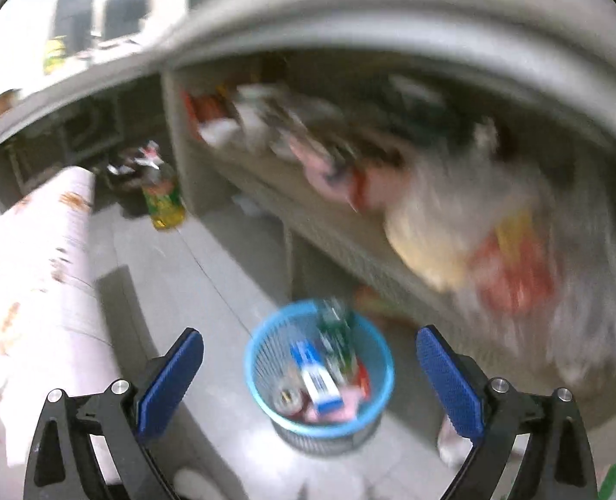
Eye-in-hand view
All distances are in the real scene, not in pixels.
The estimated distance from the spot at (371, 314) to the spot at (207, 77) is 97.3 cm.
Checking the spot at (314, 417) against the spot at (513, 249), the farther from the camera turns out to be the spot at (314, 417).
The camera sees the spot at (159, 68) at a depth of 76.6 cm.
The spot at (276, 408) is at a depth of 37.1 cm.
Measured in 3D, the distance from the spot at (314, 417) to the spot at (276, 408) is 6.6 cm.
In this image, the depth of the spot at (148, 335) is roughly 64.2 cm.
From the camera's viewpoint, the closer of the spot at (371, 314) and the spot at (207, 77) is the spot at (371, 314).
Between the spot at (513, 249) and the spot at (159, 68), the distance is 124.4 cm.
